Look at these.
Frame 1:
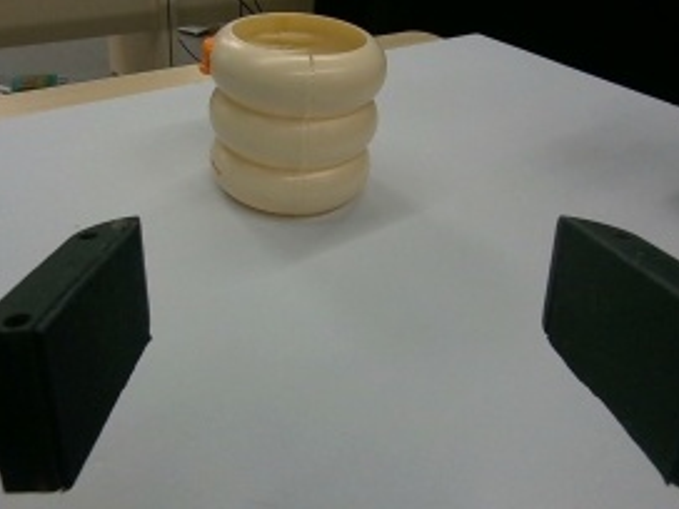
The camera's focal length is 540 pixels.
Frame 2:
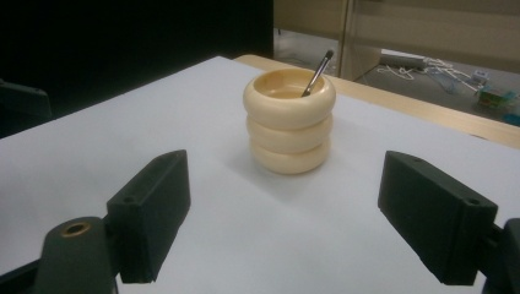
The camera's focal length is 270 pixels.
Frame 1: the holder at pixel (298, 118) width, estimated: 9.6 cm
